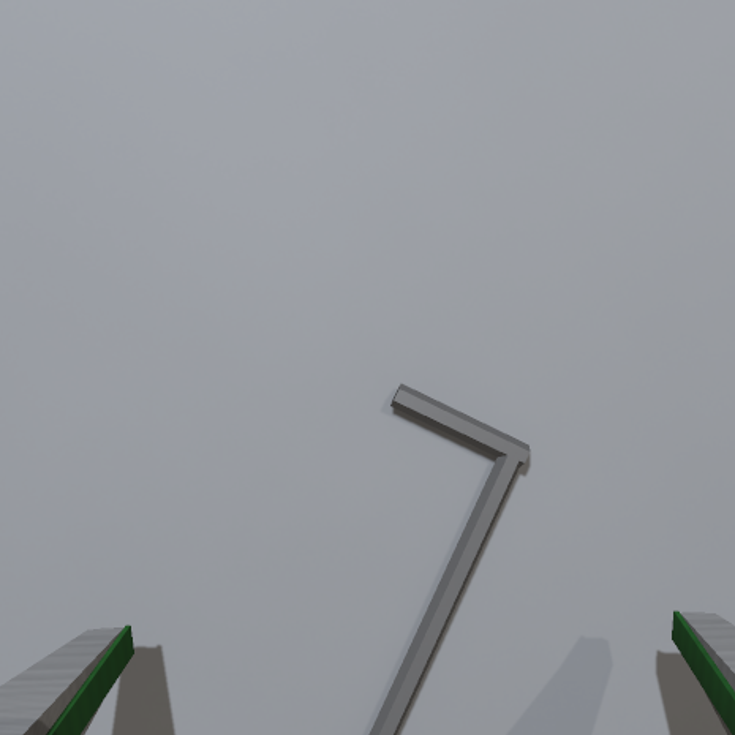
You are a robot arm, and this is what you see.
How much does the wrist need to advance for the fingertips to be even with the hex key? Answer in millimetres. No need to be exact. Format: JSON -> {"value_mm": 12}
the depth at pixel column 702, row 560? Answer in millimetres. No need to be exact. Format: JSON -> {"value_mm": 123}
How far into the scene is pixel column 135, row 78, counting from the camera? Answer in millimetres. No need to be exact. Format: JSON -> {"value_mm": 113}
